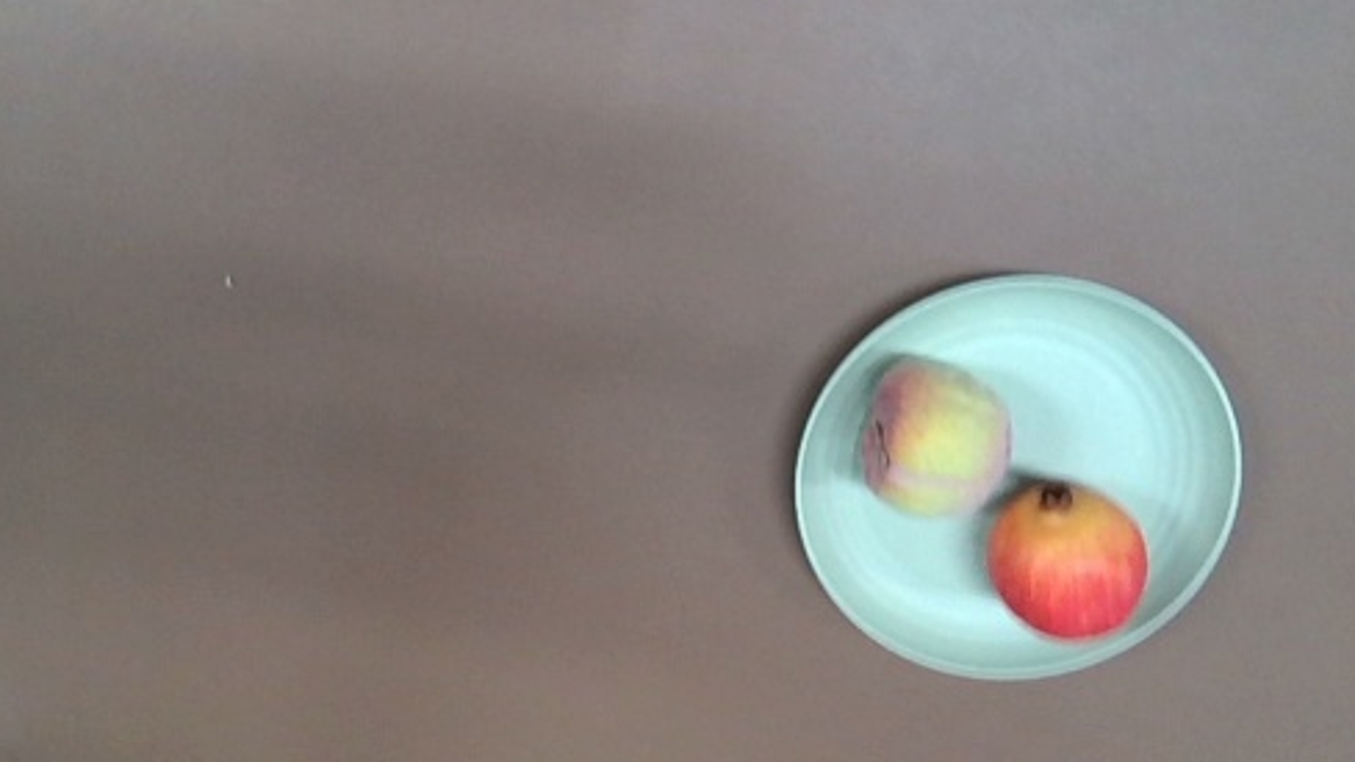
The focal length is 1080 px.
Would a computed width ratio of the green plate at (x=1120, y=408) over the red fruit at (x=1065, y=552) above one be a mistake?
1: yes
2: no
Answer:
2
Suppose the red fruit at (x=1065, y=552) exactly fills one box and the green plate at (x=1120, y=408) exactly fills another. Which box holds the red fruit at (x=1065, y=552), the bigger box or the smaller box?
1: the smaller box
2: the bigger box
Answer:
1
